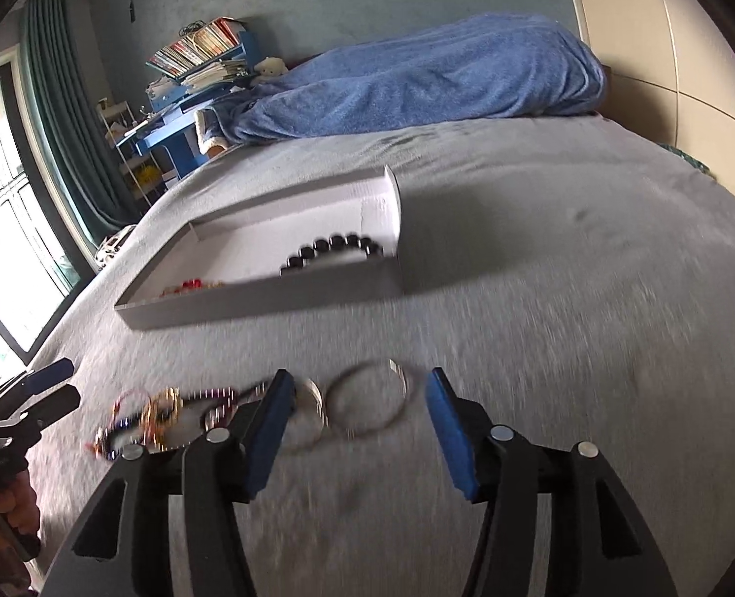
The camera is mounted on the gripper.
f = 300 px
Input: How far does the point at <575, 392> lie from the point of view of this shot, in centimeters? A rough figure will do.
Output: About 13 centimeters from the camera.
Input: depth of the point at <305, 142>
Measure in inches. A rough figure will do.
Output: Depth: 31 inches.
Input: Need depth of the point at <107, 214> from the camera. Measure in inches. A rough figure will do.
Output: Close to 54 inches.
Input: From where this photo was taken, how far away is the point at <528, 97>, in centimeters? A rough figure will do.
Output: It's about 60 centimeters away.
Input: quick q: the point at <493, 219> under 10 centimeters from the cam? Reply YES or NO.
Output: NO
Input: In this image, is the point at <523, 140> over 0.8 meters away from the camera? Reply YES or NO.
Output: NO
